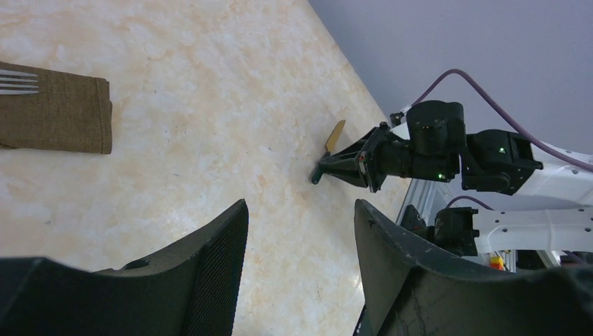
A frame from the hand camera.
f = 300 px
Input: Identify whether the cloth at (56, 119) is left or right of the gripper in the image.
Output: Left.
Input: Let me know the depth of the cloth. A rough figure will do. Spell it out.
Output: Twenty-eight centimetres.
